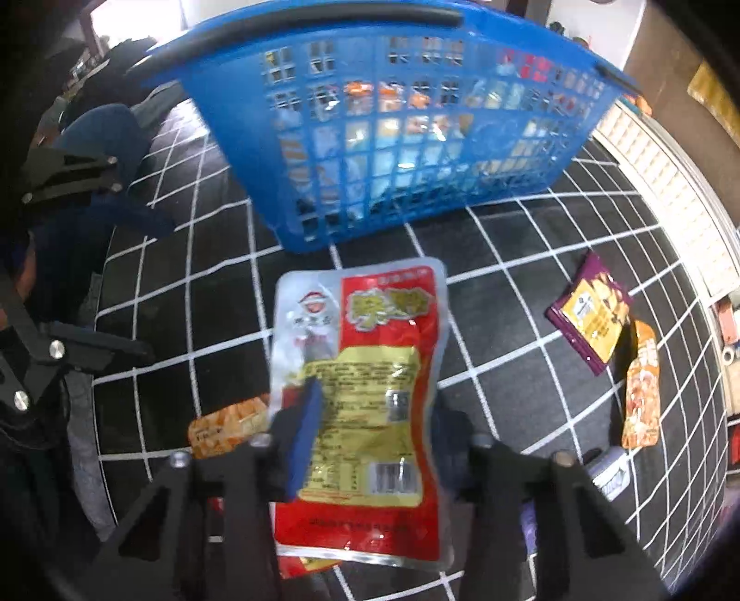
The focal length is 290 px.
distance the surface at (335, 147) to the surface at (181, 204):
18.2 centimeters
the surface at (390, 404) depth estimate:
13.5 centimeters
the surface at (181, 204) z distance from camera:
19.6 centimeters
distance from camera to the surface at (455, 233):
17.9 centimeters
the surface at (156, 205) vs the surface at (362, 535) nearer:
The surface at (362, 535)
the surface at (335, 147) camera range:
10.1 centimeters
